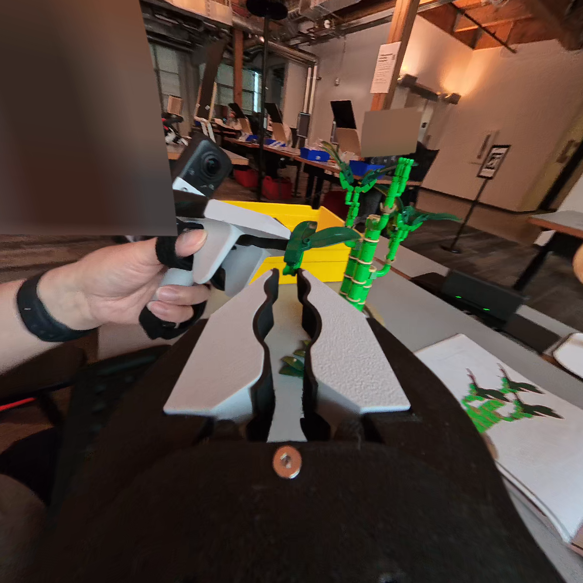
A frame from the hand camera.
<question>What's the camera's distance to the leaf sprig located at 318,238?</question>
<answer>approximately 6.1 in</answer>
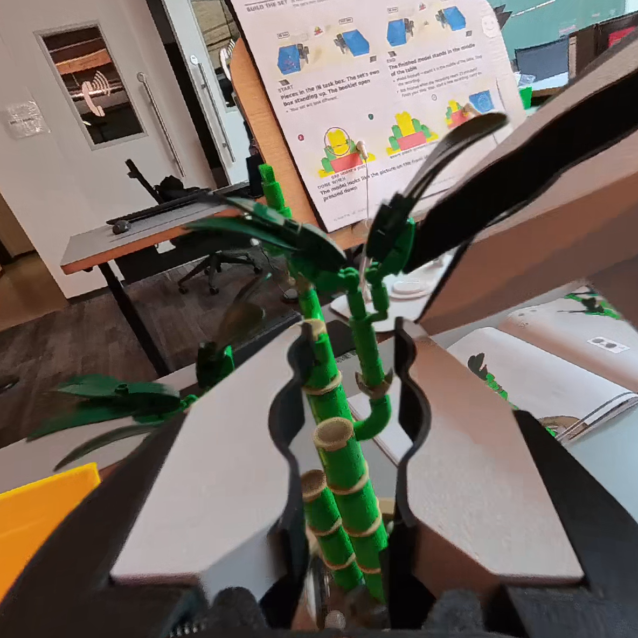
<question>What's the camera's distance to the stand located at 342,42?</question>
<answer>approximately 19.6 in</answer>
